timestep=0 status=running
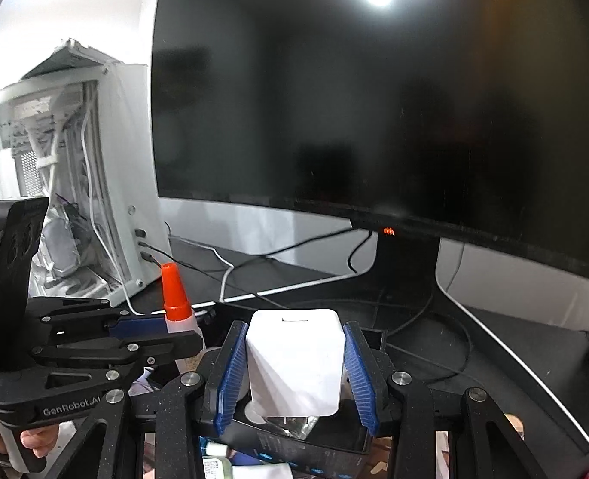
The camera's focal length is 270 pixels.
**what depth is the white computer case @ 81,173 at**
roughly 35.3 cm

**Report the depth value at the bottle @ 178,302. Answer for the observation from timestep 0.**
roughly 15.1 cm

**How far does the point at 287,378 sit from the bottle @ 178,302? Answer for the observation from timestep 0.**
roughly 8.6 cm

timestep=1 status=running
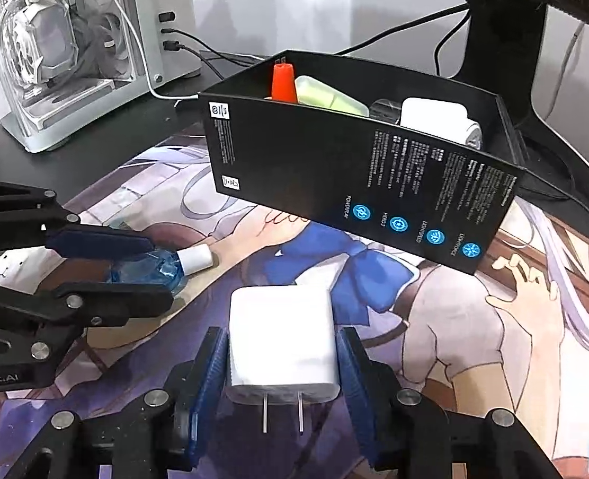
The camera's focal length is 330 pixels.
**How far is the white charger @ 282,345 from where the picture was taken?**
roughly 11.3 cm

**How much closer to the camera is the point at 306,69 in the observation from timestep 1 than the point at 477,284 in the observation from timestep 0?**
19.2 cm

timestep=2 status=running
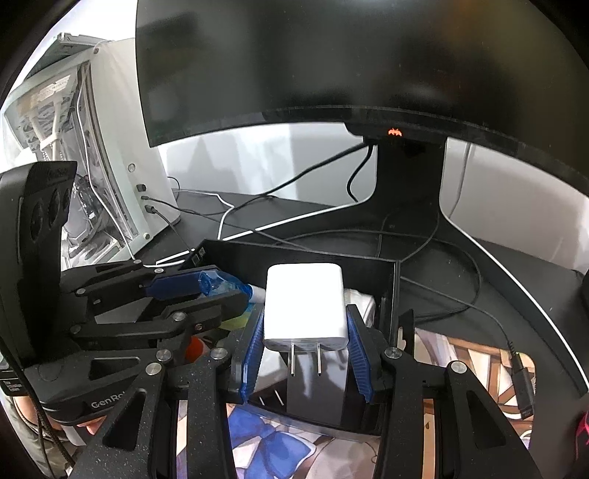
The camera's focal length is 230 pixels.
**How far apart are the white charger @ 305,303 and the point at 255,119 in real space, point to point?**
roughly 14.1 cm

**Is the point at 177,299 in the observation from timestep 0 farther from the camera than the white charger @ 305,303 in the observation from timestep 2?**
yes

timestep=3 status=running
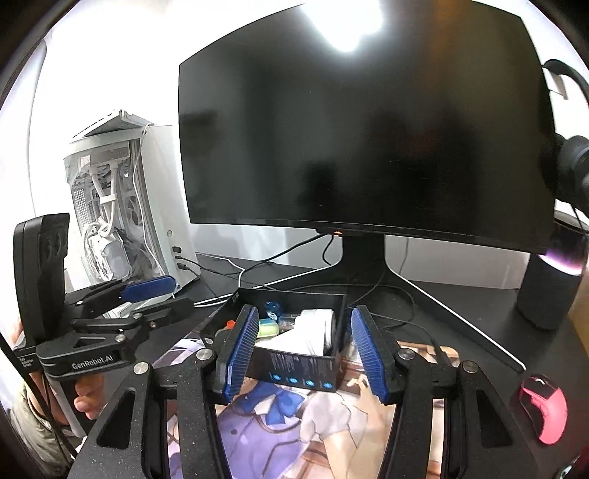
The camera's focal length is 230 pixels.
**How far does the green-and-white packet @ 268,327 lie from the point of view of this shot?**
roughly 29.2 cm

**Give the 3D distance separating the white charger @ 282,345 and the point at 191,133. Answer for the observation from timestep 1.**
roughly 24.1 cm

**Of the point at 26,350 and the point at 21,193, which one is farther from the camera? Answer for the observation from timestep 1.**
the point at 21,193

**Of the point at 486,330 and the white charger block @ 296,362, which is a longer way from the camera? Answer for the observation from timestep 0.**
the point at 486,330

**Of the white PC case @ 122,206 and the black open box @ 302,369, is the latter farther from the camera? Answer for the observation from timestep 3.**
no

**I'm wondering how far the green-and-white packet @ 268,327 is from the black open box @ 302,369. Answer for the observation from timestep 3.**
roughly 8.2 cm

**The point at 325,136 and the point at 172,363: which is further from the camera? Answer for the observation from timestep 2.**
the point at 325,136

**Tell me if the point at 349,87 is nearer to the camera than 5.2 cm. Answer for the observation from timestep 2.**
no

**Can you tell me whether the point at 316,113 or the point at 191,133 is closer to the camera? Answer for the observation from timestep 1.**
the point at 316,113

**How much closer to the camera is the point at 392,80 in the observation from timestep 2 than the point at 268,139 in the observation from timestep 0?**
12.7 cm

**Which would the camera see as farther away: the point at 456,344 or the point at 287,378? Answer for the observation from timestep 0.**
the point at 456,344

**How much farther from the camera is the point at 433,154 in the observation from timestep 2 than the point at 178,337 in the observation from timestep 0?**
7.8 cm

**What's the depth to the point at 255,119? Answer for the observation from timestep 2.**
roughly 14.9 cm

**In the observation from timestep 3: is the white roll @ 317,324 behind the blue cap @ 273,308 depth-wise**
no

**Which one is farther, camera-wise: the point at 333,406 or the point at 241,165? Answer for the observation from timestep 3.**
the point at 241,165

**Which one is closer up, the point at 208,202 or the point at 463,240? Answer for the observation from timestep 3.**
the point at 463,240

